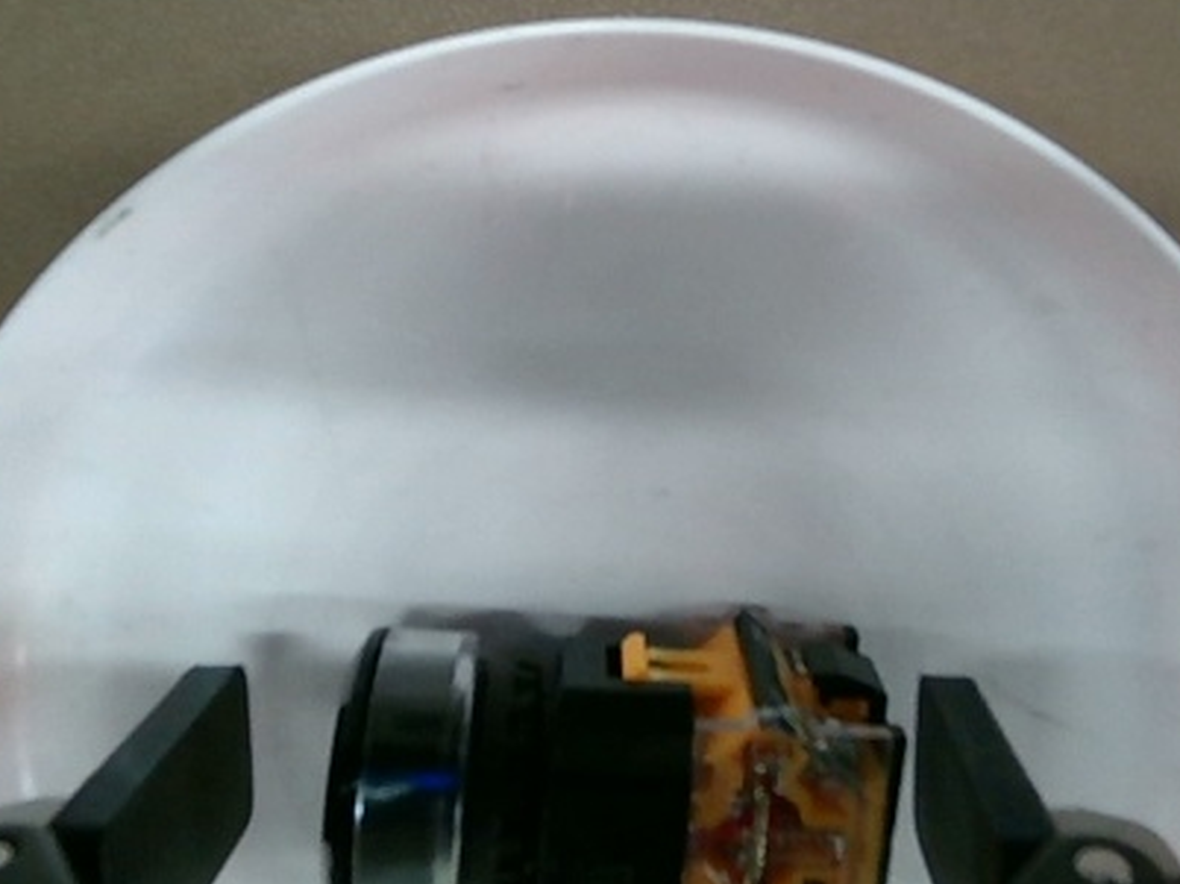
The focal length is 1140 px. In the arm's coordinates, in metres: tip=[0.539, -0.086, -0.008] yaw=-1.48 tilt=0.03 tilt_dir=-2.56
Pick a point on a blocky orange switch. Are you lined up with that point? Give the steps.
Blocky orange switch: pixel (617, 817)
Spot straight below the gripper: (592, 703)
Gap right in the picture ≈ 0.004 m
Gap up in the picture ≈ 0.003 m
Picture right, in the arm's axes = (cos(yaw), sin(yaw)) = (cos(-1.48), sin(-1.48)) = (0.091, -0.996)
Picture up, in the arm's axes = (-sin(yaw), cos(yaw)) = (0.996, 0.091)
Move = gap right × picture right + gap up × picture up = 0.004 × (0.091, -0.996) + 0.003 × (0.996, 0.091) = (0.003, -0.004) m
Target = tip + move = (0.539, -0.086) + (0.003, -0.004) = (0.542, -0.090) m
Distance to move = √(0.003² + (-0.004)²) = 0.005 m
Lined up (within 0.02 m)? 0.005 < 0.02, so yes
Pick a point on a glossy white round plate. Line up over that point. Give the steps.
Glossy white round plate: pixel (606, 312)
Spot straight below the gripper: (592, 703)
Gap right in the picture ≈ 0.003 m
Gap up in the picture ≈ 0.058 m
Picture right, in the arm's axes = (cos(yaw), sin(yaw)) = (cos(-1.48), sin(-1.48)) = (0.091, -0.996)
Picture up, in the arm's axes = (-sin(yaw), cos(yaw)) = (0.996, 0.091)
Move = gap right × picture right + gap up × picture up = 0.003 × (0.091, -0.996) + 0.058 × (0.996, 0.091) = (0.058, 0.002) m
Target = tip + move = (0.539, -0.086) + (0.058, 0.002) = (0.597, -0.084) m
Distance to move = √(0.058² + 0.002²) = 0.058 m
Already lined up (within 0.02 m)? 0.058 ≥ 0.02, so no
